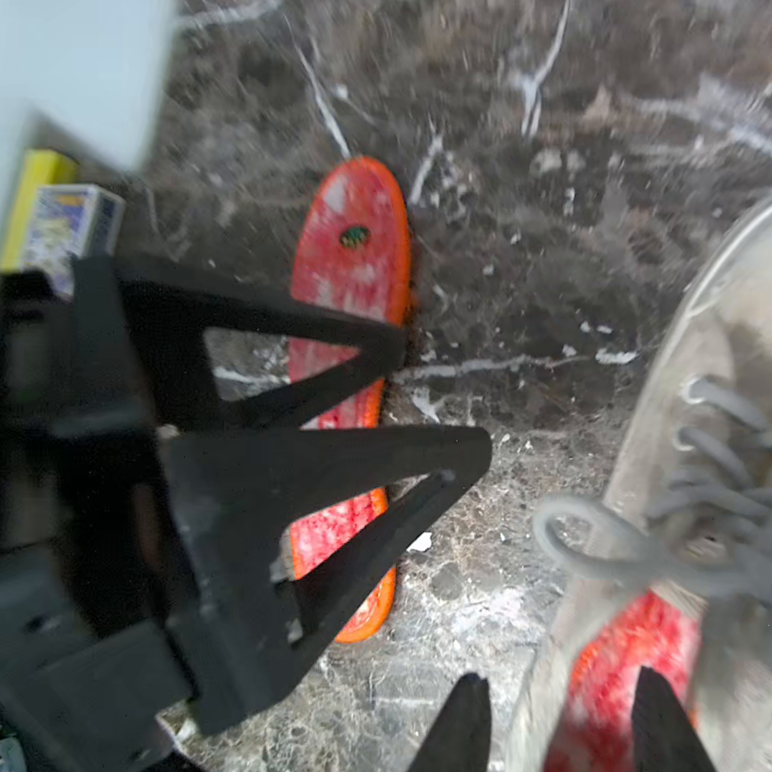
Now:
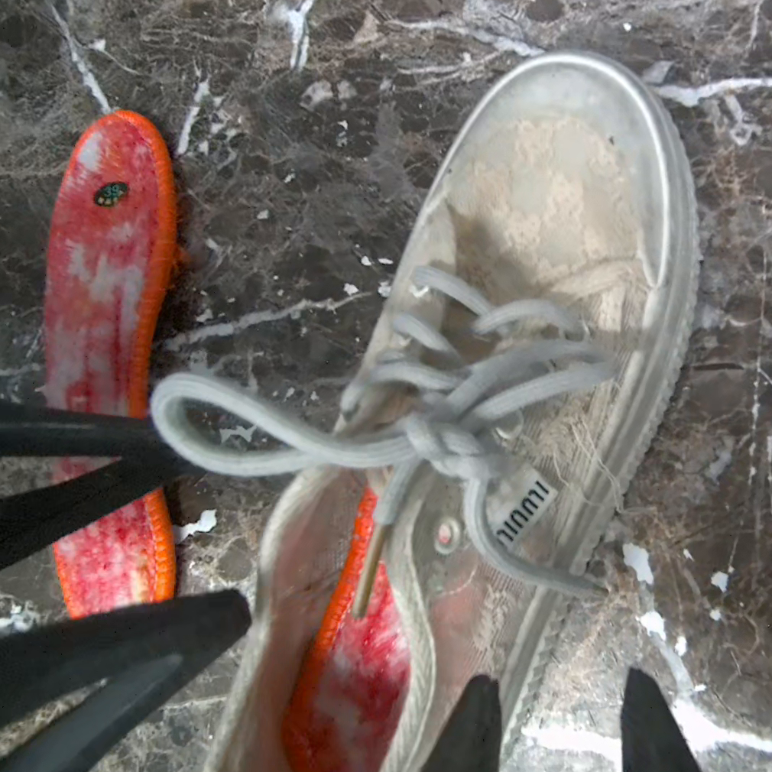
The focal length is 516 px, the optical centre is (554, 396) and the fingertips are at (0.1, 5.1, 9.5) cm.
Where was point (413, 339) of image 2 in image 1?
[704, 454]
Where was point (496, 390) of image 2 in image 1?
out of view
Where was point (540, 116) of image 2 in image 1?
out of view
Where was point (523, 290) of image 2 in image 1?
out of view
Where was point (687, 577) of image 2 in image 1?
out of view
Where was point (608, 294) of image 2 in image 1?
out of view
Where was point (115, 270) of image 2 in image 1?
[359, 309]
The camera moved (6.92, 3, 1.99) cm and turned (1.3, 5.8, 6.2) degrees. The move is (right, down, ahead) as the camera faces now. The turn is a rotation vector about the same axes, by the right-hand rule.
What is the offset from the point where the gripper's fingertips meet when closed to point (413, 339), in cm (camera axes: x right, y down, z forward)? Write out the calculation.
In image 1: (704, 454)
Lens distortion: small
Without the rotation = (704, 454) rotated by (-1.3, -5.8, -6.2) degrees = (655, 451)
Parallax in x = 655 - 413 = 242 px
Pixels from centre = 655 - 554 = 101 px
Depth = (focal length * move right - pixels from centre * move ahead) / parallax = (516 * 6.92 - 101 * 1.99) / 242 = (3570.72 - 200.99) / 242 = 3369.73 / 242 = 13.9 cm
Right of the camera = (x - centre x) * depth / focal length = (413 - 554) * 13.9 / 516 = -3.8 cm
Down from the camera = (y - centre y) * depth / focal length = (339 - 396) * 13.9 / 516 = -1.5 cm
Offset = (right, down, depth) - fingertips = (-3.8, -1.5, 13.9) - (0.1, 5.1, 9.5) = (-3.9, -6.6, 4.4) cm
Between the fingers? no
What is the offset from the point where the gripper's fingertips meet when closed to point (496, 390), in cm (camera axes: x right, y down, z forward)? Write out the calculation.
In image 1: out of view, so can't triangulate
Estimated depth ~ 12.6 cm
Right of the camera = (x - centre x) * depth / focal length = (496 - 554) * 12.6 / 516 = -1.4 cm
Down from the camera = (y - centre y) * depth / focal length = (390 - 396) * 12.6 / 516 = -0.1 cm
Offset = (right, down, depth) - fingertips = (-1.4, -0.1, 12.6) - (0.1, 5.1, 9.5) = (-1.5, -5.2, 3.1) cm
Between the fingers? no
